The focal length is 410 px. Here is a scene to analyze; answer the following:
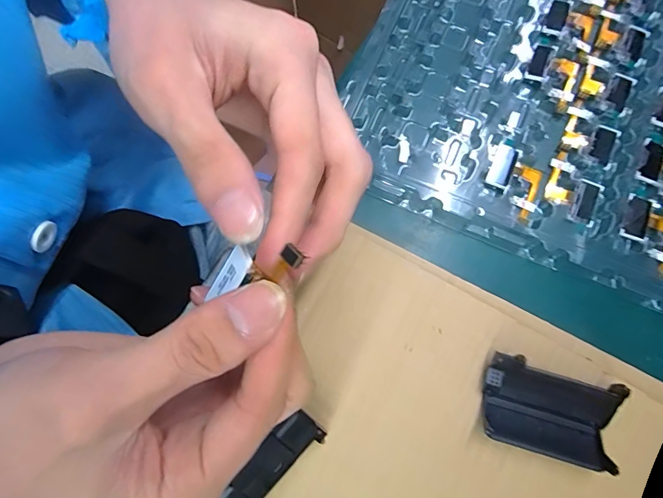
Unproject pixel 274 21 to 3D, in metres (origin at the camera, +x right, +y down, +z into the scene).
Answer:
(-0.021, -0.083, 0.148)

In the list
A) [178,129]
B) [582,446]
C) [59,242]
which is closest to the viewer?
[178,129]

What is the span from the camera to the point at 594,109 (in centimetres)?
29.3

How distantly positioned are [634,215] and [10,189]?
0.392m

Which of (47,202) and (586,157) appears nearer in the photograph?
(47,202)

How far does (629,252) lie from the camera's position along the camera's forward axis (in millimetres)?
272

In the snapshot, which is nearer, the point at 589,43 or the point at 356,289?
the point at 356,289

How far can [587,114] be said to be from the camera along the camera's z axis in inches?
11.50

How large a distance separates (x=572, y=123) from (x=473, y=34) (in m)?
0.099

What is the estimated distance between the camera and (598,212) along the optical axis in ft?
0.901

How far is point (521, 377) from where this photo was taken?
23.2 cm

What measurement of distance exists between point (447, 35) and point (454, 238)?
0.523 ft

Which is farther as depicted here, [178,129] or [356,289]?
[356,289]

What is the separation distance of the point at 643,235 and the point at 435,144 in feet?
0.492

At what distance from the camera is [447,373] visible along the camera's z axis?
0.805 ft

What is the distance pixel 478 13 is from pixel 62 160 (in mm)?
320

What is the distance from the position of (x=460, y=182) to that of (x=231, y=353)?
0.213 m

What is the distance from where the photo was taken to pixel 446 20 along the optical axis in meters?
0.312

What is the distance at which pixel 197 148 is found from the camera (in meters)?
0.136

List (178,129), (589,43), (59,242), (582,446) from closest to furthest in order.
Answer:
(178,129) < (582,446) < (59,242) < (589,43)

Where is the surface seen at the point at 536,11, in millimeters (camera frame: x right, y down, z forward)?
(155, -179, 306)

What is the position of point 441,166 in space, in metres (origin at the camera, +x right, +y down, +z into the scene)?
(0.077, -0.058, 0.286)

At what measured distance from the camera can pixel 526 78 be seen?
296mm
